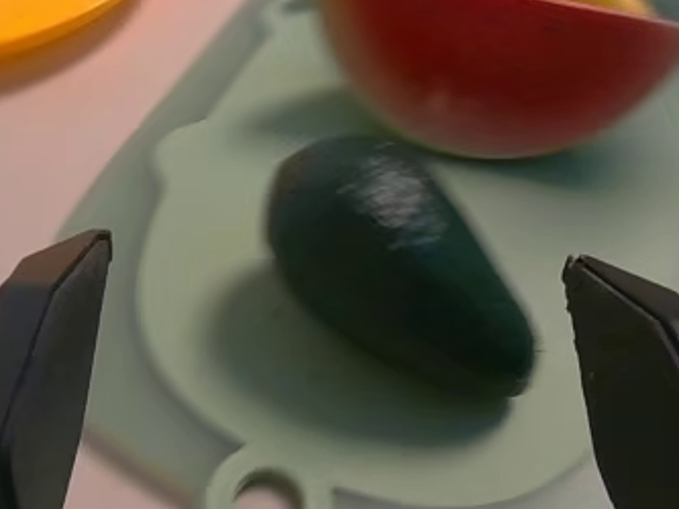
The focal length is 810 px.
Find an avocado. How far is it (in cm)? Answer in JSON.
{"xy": [374, 247], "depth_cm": 19.5}
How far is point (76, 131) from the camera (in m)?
0.300
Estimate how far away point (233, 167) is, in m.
0.283
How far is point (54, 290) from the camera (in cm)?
10.1
